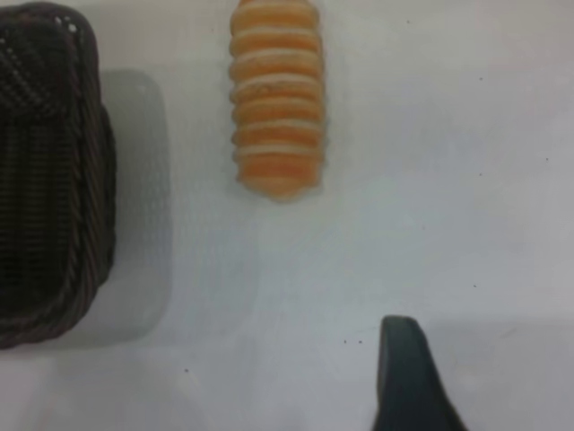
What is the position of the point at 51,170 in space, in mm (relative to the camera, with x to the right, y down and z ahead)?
(-169, -37, 402)

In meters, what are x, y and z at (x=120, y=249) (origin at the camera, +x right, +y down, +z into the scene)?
(-0.115, 0.021, 0.390)

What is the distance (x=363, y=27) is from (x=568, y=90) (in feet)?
0.468

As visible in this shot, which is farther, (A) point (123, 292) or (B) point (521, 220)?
(A) point (123, 292)

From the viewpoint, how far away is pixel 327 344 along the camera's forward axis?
0.348 metres

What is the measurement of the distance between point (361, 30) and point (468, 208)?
149mm

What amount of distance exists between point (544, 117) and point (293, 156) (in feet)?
0.543

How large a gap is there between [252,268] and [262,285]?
1.4 centimetres

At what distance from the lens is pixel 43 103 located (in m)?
0.389

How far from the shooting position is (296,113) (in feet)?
1.133

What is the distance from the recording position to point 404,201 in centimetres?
36.0

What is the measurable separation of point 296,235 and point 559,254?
0.163m

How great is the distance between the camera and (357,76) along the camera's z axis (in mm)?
386

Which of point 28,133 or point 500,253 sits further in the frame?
point 28,133

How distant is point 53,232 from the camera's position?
0.387m

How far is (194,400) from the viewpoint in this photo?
0.356m

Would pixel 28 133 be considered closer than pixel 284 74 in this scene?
No

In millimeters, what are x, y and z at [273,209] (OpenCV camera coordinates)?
(-6, -7, 376)

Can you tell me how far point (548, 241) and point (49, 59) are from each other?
327mm

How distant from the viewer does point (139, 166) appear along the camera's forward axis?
0.402 m

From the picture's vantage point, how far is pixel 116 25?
0.433 metres
